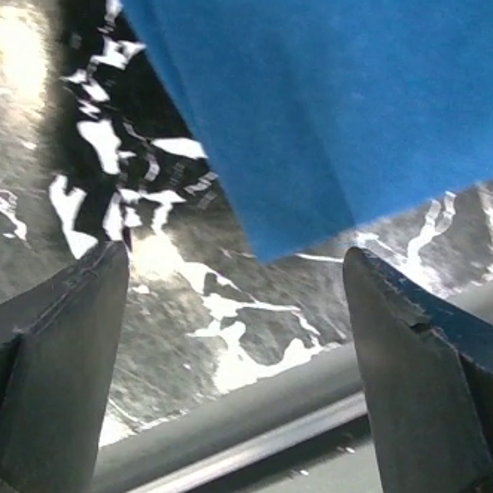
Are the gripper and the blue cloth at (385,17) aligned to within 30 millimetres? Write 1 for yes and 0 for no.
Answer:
0
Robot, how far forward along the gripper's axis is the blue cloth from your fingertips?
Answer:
35 millimetres.
